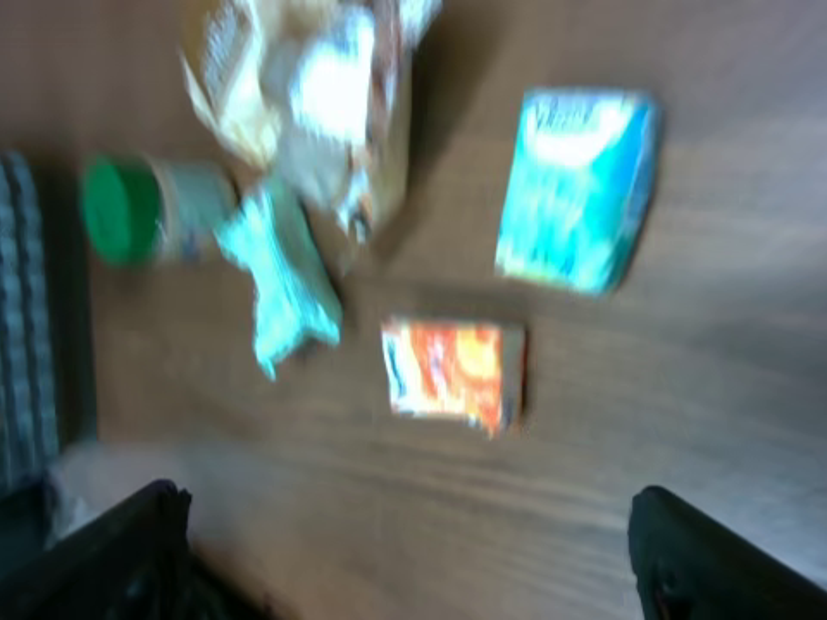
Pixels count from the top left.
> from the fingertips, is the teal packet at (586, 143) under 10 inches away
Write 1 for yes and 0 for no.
1
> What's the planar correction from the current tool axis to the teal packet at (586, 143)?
right: 2.4 inches, then up: 1.6 inches
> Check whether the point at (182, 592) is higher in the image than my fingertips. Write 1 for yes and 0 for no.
0
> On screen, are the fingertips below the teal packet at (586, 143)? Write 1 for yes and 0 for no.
1
